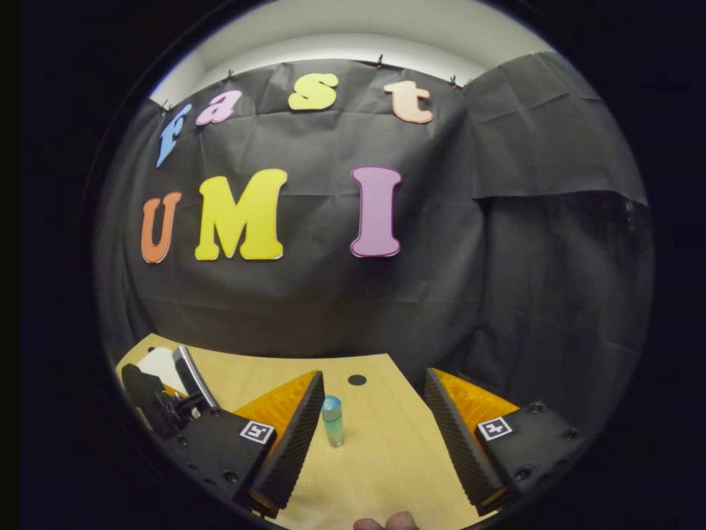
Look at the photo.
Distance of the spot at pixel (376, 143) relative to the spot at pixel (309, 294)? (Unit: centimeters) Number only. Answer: 59.7
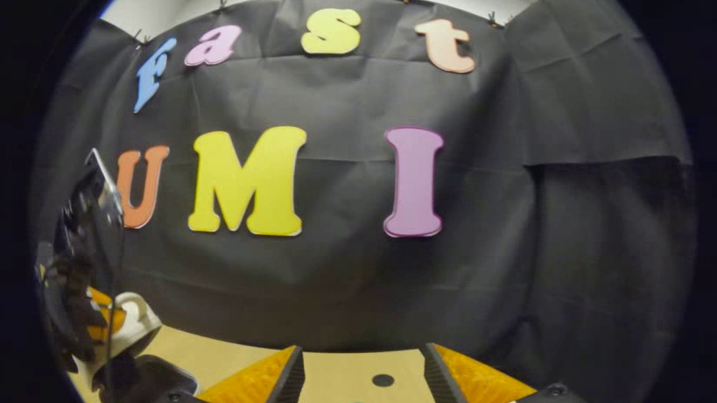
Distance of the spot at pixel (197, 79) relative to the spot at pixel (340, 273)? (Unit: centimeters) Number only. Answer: 79.8
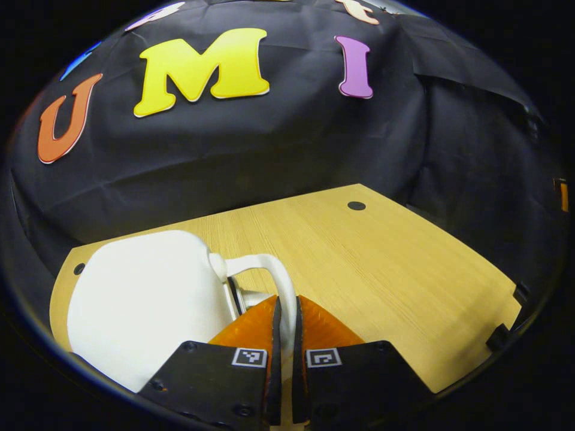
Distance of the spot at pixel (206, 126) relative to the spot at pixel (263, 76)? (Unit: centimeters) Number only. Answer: 19.3
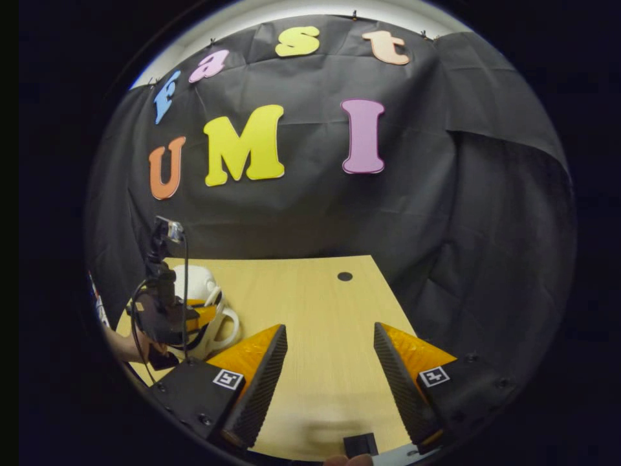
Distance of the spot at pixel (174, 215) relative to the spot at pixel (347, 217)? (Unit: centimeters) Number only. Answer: 73.7
